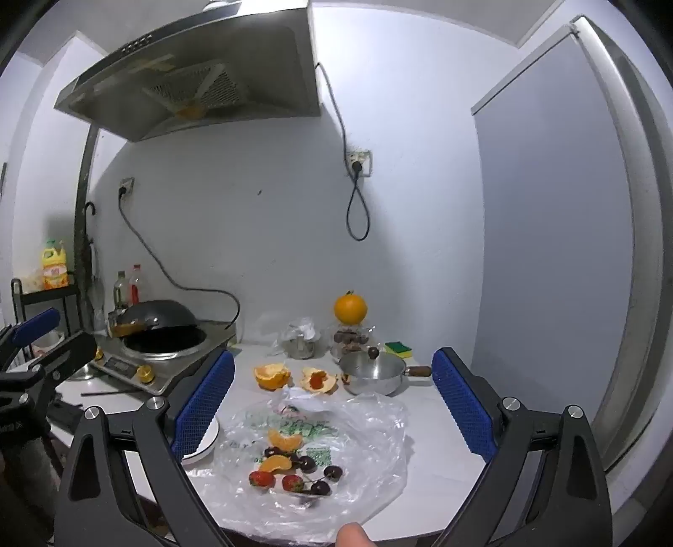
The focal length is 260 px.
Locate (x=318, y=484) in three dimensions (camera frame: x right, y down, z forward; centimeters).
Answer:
(-2.1, 29.9, 28.2)

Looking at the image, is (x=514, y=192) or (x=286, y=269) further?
(x=286, y=269)

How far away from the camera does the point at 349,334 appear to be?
2.458ft

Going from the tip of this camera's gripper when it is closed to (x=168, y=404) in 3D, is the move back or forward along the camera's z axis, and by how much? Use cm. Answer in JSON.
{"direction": "back", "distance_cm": 6.4}

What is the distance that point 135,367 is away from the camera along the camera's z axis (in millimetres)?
448

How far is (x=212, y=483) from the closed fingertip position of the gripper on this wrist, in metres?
0.358

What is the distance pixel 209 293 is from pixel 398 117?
3.137ft

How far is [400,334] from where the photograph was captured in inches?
34.63

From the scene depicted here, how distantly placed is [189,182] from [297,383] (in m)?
0.817

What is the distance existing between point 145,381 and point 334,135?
0.920 meters

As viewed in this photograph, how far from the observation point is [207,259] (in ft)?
2.839

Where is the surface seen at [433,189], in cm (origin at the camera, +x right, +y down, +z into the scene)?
(35.5, -30.5, 83.3)

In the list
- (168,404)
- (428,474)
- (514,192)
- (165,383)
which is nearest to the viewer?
(168,404)

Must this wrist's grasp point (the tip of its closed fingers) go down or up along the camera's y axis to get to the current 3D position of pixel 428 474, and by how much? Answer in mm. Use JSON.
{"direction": "down", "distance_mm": 284}

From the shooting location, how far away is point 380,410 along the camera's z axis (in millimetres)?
373

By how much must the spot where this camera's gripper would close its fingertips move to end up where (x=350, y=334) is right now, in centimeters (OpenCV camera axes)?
(4.9, 13.7, 61.9)

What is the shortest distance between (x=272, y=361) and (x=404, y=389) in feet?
1.321

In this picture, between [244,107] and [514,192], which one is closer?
[514,192]

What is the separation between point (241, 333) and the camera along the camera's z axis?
887 millimetres

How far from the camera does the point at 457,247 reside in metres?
0.849

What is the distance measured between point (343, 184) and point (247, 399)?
2.318 feet

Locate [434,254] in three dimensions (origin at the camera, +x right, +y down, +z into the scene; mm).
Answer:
(352, -73, 853)

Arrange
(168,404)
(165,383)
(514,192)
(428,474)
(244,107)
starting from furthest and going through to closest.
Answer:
1. (244,107)
2. (514,192)
3. (165,383)
4. (428,474)
5. (168,404)

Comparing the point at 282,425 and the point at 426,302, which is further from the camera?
the point at 426,302

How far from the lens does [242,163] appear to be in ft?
2.736

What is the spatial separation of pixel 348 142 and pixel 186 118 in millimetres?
581

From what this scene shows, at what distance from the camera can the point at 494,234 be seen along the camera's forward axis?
1.921 ft
